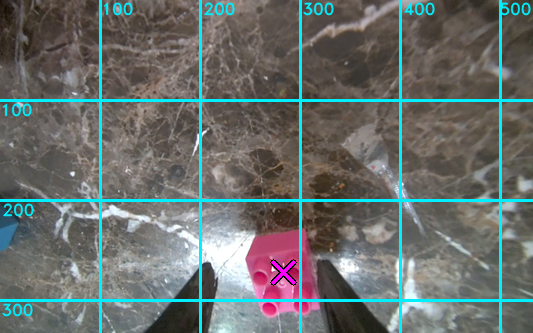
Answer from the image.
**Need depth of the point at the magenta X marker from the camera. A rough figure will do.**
4 inches.

